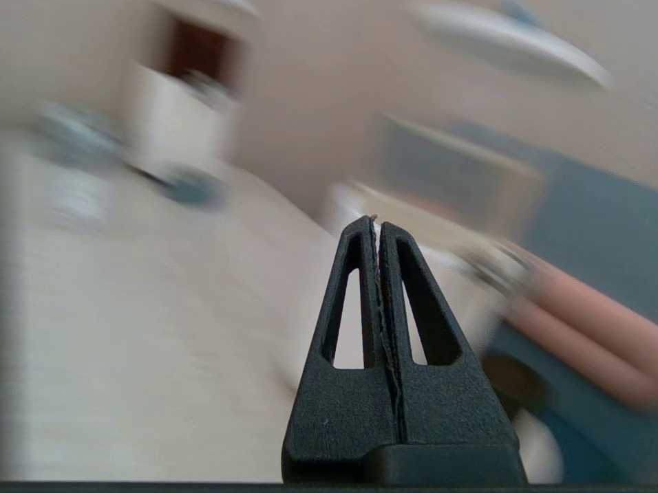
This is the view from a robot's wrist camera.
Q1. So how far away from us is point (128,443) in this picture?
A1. approximately 42.8 centimetres

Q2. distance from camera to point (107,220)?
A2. approximately 88.2 centimetres

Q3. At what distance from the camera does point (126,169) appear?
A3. approximately 118.5 centimetres

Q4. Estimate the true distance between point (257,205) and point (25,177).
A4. approximately 51.9 centimetres

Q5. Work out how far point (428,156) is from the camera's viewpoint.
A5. approximately 43.3 centimetres

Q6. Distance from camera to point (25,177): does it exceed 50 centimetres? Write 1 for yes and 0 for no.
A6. 1

